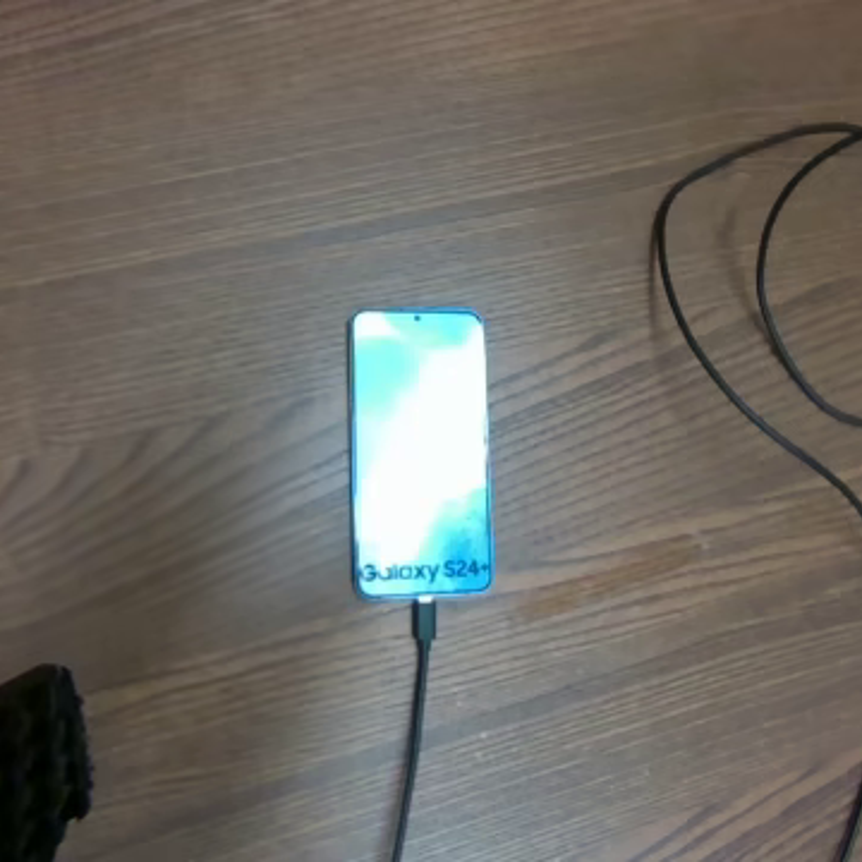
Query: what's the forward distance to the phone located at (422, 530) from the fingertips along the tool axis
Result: 11.3 in.
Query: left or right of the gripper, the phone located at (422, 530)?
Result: It's left for the phone located at (422, 530).
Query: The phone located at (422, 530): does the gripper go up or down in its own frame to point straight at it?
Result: The gripper should go down.
